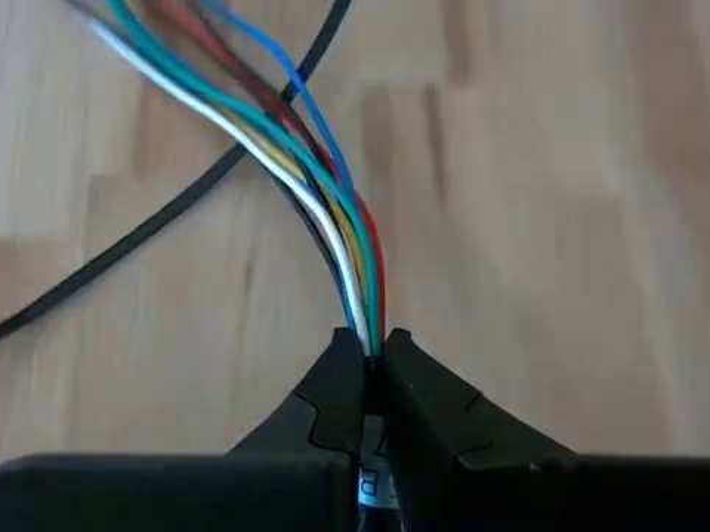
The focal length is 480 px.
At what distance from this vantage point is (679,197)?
172 mm

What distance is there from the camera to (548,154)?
0.169m

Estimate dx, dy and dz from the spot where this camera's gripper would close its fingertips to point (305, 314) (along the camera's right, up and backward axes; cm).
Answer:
(-1.7, 0.6, -3.3)

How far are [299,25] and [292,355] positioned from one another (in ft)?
0.380

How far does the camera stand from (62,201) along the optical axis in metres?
0.141

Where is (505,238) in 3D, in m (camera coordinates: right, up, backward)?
(0.048, 0.009, -0.159)

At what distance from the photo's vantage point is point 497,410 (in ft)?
0.229

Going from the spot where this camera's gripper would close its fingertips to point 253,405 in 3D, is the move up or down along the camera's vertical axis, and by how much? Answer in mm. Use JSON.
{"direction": "down", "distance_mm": 20}

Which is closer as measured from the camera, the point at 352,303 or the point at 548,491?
the point at 548,491

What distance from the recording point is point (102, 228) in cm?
14.1

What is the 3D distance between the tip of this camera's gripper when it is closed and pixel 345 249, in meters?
0.026

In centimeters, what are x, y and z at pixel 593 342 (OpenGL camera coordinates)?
(7.4, -2.4, -15.3)

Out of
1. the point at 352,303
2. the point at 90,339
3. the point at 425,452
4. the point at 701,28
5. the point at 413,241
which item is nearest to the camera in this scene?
the point at 425,452

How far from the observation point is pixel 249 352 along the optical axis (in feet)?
0.453

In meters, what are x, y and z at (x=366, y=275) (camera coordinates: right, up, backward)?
(0.002, -0.002, -0.114)

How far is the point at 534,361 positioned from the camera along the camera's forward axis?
14.9 cm

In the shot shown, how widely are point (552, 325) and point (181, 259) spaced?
11.6 cm

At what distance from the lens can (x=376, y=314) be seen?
0.354ft

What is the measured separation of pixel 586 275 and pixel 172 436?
5.35 inches

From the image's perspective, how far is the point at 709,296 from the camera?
0.536 feet

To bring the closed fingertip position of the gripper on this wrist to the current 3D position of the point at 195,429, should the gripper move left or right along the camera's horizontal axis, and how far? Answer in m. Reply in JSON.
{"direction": "left", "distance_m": 0.047}

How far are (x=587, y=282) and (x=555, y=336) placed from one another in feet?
0.071

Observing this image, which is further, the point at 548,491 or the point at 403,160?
the point at 403,160

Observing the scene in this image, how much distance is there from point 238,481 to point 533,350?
13.2 cm

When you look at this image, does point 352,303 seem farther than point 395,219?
No

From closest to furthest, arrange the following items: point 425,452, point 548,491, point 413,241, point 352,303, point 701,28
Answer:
1. point 548,491
2. point 425,452
3. point 352,303
4. point 413,241
5. point 701,28

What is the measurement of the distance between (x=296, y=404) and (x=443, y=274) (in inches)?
3.64
